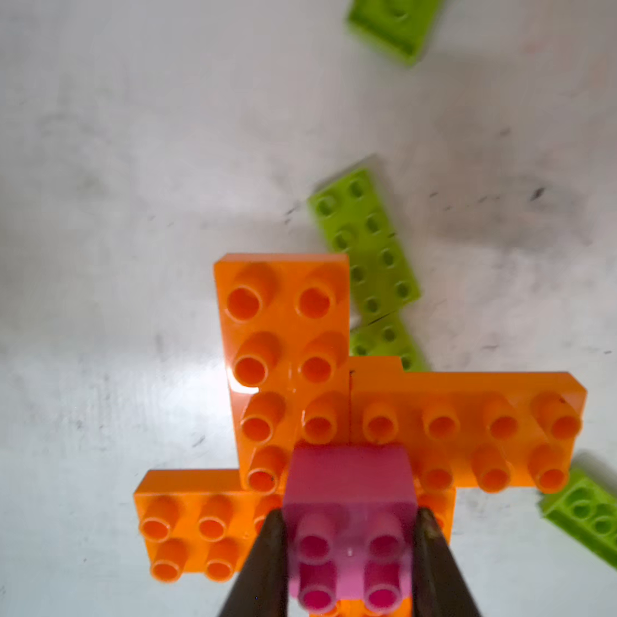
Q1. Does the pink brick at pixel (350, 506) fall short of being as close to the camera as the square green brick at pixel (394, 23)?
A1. no

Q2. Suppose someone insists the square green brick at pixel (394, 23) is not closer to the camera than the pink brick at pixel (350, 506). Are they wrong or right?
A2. right

